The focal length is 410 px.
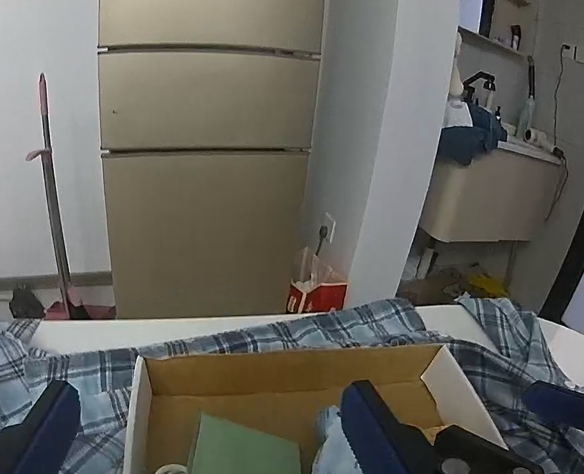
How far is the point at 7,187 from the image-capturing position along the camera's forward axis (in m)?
1.239

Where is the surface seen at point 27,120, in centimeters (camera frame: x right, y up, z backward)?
(-90.6, 44.2, -116.9)

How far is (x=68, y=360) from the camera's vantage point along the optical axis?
272mm

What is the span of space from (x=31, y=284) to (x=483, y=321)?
5.454ft

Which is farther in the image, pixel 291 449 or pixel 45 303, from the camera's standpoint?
pixel 45 303

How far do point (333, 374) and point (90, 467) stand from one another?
0.187 m

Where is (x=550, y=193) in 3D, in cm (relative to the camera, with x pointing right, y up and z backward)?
(117.3, 21.8, -154.9)

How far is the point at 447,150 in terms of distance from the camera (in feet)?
4.314

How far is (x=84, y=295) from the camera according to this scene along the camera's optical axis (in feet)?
4.723

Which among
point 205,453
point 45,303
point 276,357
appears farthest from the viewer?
point 45,303

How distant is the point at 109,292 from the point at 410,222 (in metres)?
1.173

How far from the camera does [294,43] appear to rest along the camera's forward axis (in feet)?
2.957

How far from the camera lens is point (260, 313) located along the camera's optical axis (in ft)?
4.078

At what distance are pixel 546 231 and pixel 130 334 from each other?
212.0 centimetres

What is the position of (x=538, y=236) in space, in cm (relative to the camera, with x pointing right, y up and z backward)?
(133.7, 3.6, -189.2)

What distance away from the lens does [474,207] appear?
1428 mm

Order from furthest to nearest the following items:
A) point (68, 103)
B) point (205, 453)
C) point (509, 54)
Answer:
point (509, 54)
point (68, 103)
point (205, 453)

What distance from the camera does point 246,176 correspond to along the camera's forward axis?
102.0 cm

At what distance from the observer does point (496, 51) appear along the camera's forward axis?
1666mm

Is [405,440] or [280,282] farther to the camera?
[280,282]

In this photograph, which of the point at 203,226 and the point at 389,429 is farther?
the point at 203,226

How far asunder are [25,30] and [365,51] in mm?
1135

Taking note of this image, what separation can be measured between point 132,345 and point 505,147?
1.447 meters
